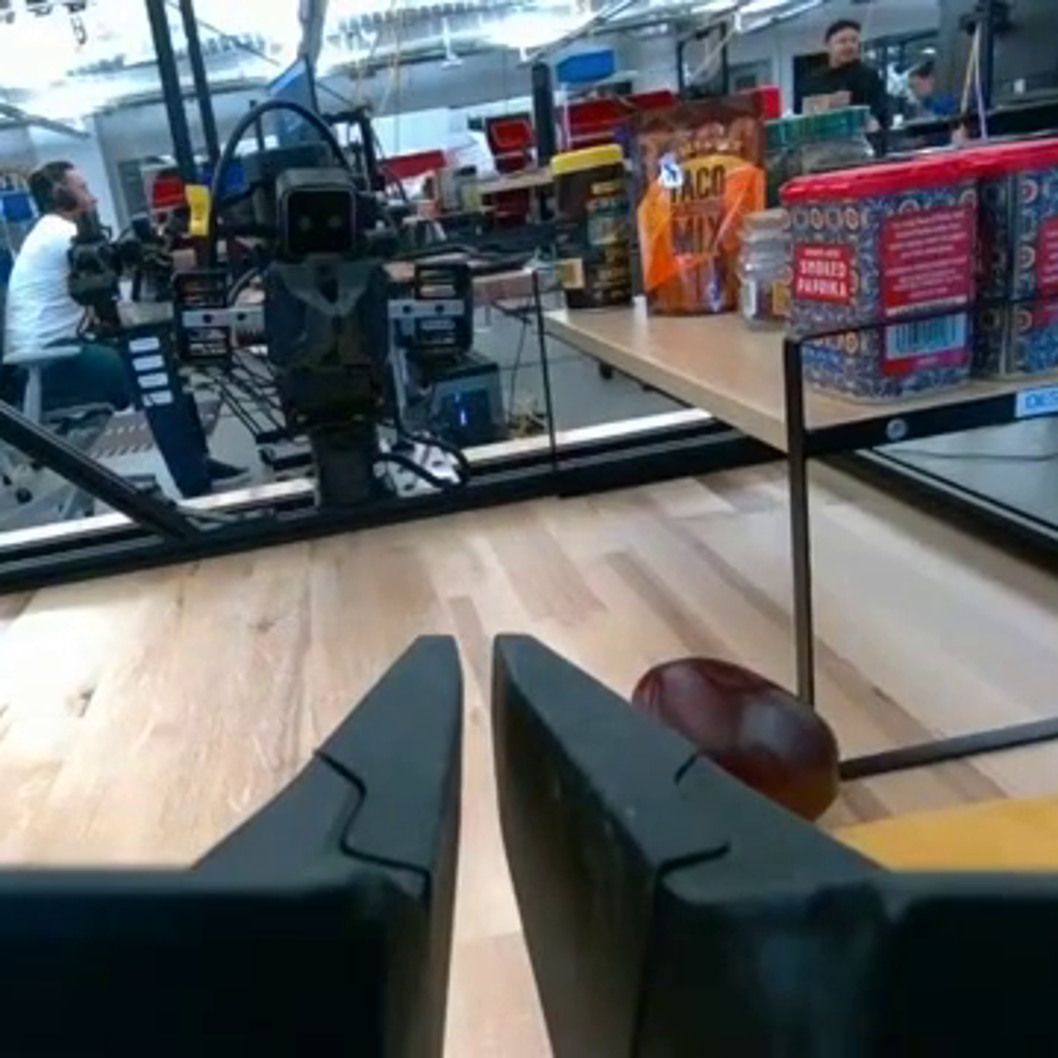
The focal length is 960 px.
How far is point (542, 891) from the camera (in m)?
0.087
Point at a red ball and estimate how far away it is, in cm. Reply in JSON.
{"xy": [739, 718], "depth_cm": 33.0}
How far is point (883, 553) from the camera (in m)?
0.532
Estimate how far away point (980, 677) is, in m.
0.410
